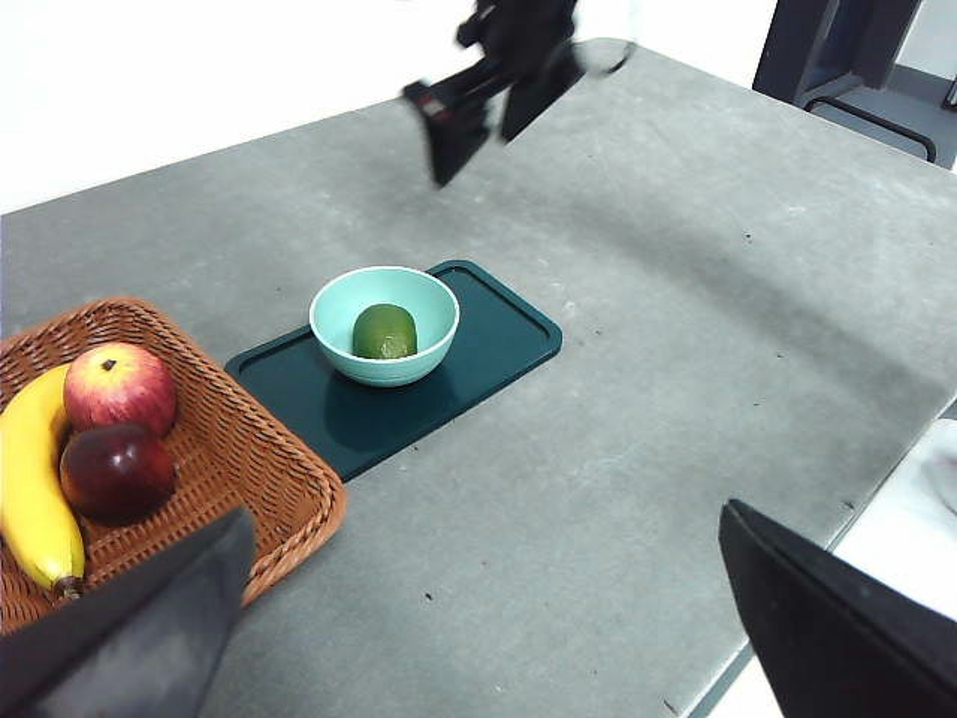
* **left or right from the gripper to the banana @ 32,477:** left
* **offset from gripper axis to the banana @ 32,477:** 29.0 cm to the left and 14.9 cm down
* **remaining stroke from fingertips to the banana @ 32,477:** 27.2 cm
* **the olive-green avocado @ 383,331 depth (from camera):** 55.2 cm
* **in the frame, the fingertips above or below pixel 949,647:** above
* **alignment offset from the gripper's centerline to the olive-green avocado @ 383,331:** 8.8 cm to the left and 10.1 cm down
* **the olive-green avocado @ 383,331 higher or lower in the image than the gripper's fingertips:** higher
